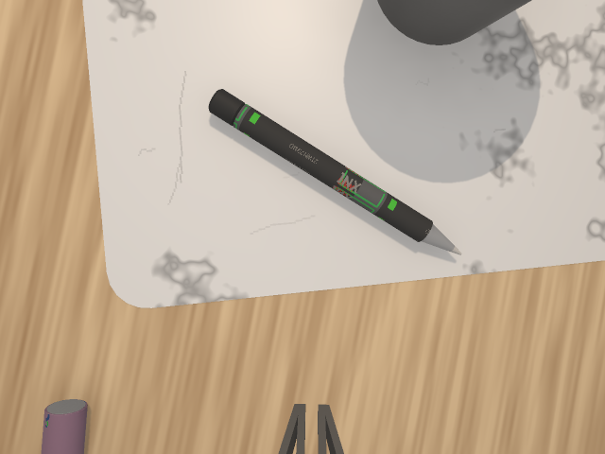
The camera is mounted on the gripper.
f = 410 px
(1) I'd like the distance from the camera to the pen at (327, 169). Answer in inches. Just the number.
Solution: 6.4
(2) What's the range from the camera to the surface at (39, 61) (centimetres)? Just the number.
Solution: 16.2
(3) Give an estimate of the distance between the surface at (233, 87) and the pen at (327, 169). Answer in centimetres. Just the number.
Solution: 5.3
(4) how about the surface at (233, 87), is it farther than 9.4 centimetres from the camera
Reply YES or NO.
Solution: YES.
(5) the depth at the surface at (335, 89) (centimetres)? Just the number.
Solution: 17.3
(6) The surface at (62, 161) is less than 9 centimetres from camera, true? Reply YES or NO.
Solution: NO.
